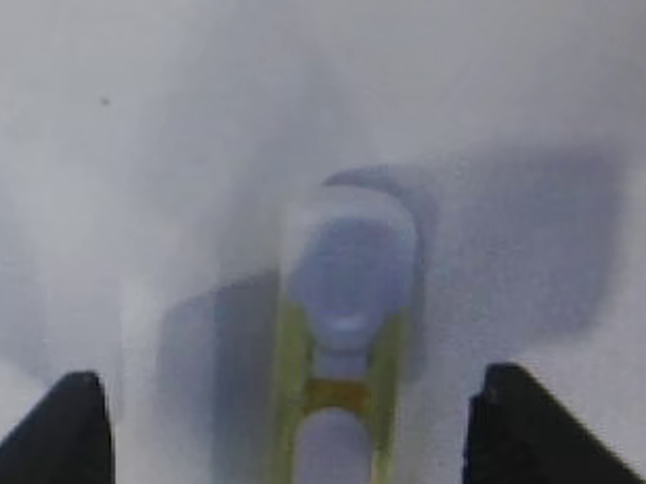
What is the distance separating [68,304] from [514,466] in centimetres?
5.8

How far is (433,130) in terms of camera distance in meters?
0.12

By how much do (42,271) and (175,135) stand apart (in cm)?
2.4

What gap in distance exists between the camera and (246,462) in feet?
0.45

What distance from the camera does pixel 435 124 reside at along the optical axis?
0.398 feet

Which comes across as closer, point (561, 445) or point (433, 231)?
point (561, 445)

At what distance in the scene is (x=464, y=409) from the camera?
134 millimetres

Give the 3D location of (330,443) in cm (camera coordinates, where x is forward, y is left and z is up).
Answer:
(12.2, -0.1, -2.3)

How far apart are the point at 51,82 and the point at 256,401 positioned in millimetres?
47

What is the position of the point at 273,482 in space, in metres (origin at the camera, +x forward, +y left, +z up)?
(0.129, 0.006, -0.030)

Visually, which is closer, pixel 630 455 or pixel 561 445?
pixel 561 445

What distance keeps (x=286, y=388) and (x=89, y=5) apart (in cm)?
5.0

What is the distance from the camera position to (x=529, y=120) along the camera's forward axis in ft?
0.40

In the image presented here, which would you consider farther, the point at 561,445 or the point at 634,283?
the point at 634,283

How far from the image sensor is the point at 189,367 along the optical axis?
0.13 meters

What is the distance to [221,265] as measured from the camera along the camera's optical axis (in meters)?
0.13

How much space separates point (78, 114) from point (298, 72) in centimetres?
2.6

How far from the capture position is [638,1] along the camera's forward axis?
11.7cm

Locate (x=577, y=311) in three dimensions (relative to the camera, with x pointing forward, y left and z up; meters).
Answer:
(0.130, -0.032, -0.008)

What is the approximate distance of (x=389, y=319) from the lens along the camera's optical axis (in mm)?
120
